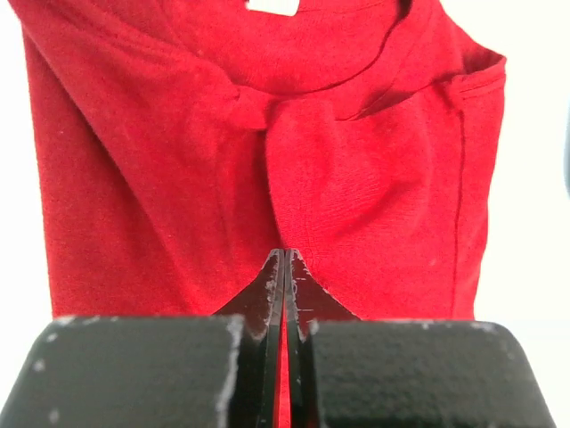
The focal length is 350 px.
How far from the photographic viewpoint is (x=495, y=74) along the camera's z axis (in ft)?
0.740

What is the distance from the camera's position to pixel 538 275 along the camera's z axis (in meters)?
0.322

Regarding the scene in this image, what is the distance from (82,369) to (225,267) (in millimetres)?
141

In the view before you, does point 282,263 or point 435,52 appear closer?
point 282,263

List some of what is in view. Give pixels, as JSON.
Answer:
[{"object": "small white label", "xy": [272, 5]}]

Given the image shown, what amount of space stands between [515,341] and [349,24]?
0.200 meters

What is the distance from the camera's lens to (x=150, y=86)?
0.150 metres

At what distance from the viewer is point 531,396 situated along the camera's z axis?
0.030 m

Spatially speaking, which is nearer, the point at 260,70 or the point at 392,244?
the point at 260,70

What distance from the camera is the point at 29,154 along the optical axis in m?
0.132

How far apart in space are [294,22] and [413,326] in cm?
18.1

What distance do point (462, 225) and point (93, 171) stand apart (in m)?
0.231

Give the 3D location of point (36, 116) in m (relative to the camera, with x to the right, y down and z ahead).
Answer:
(-0.100, -0.040, 0.137)

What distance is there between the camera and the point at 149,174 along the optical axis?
0.509 feet

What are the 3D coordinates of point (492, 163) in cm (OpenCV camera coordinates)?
(14.6, -3.8, 24.6)

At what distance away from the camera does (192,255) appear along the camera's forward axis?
165 mm

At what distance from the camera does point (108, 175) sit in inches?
6.00

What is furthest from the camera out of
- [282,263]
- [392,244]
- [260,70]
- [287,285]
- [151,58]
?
[392,244]
